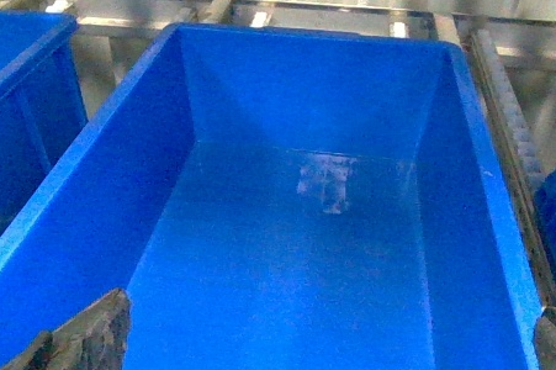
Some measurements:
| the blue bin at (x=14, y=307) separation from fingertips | 29.0 centimeters |
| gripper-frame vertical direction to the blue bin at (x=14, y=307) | down |
